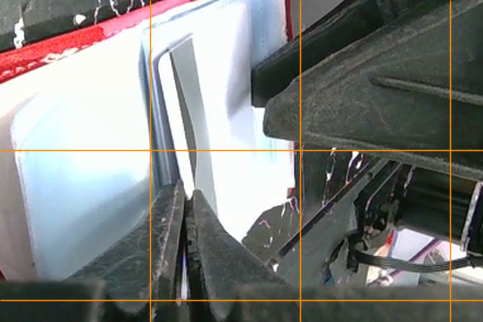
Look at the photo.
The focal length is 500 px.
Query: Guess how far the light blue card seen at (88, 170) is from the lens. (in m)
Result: Approx. 0.126 metres.
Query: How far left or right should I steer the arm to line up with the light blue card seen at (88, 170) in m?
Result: 0.024 metres to the left.
